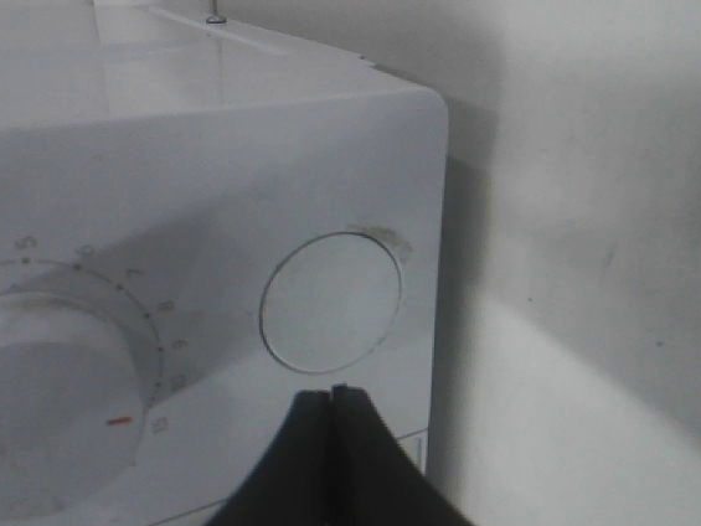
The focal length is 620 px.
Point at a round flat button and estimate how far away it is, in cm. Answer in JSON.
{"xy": [330, 302], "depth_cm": 13.9}
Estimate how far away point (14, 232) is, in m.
0.105
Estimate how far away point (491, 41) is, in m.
0.143
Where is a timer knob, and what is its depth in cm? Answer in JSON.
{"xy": [31, 411], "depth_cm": 10.1}
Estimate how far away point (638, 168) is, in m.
0.113
